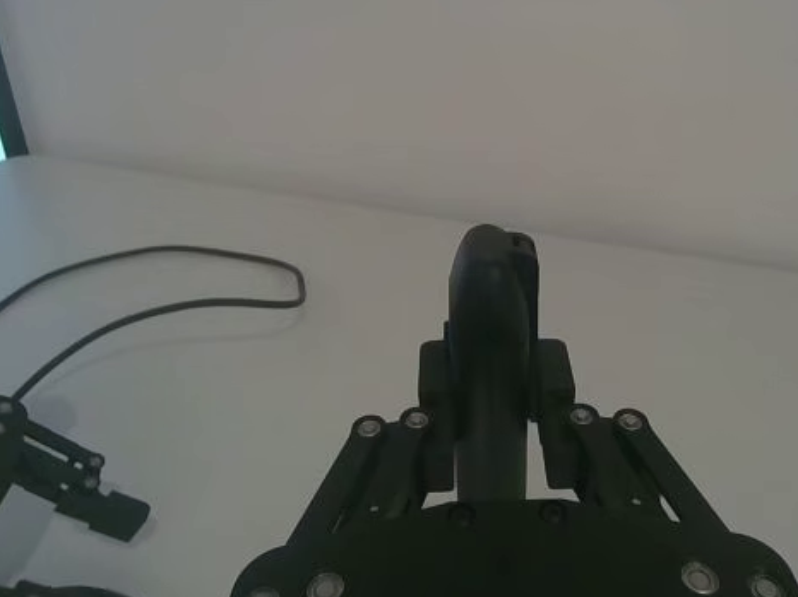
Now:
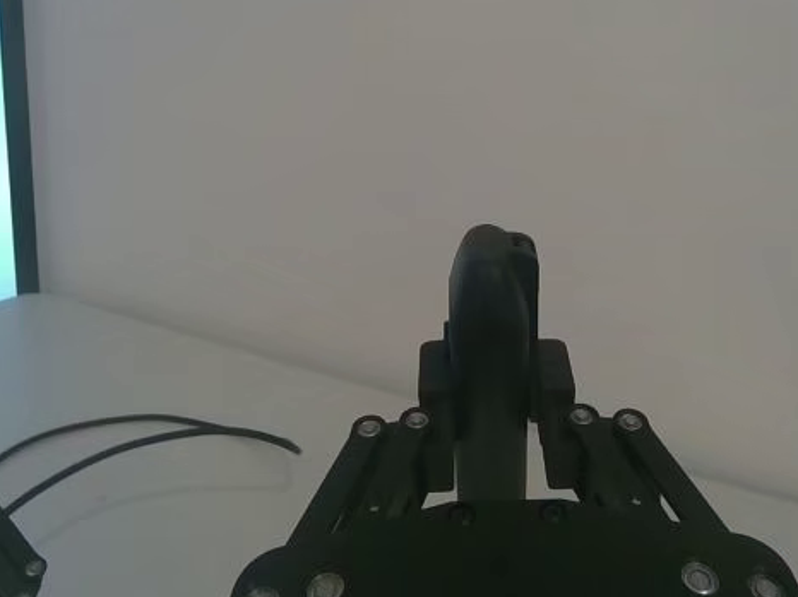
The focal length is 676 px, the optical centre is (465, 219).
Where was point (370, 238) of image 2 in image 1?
[362, 52]
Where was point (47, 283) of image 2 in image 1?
[34, 143]
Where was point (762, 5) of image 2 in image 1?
out of view
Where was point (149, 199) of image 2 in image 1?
[122, 39]
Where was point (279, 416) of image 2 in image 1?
[291, 242]
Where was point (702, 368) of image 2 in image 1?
[724, 151]
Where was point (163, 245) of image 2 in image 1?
[146, 88]
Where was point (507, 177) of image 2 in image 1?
out of view
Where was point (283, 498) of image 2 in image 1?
[303, 311]
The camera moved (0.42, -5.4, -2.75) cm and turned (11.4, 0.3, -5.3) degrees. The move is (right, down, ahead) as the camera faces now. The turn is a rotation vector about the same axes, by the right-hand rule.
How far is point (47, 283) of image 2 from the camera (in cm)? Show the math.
In image 1: (34, 143)
Lens distortion: small
Corrected for the turn = (34, 143) rotated by (-11.4, -0.3, 5.3) degrees = (35, 238)
Parallax in y = 238 − 283 = -45 px
Pixels from centre = 238 − 219 = 19 px
Depth = (focal length × move down − pixels from centre × move ahead) ÷ parallax = (676 × (-5.4) − 19 × (-2.75)) ÷ (-45) = (-3650.4 − (-52.25)) ÷ (-45) = -3598.15 ÷ (-45) = 80.0 cm
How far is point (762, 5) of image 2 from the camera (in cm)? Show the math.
In image 1: out of view, so can't triangulate
Depth ≈ 49.0 cm
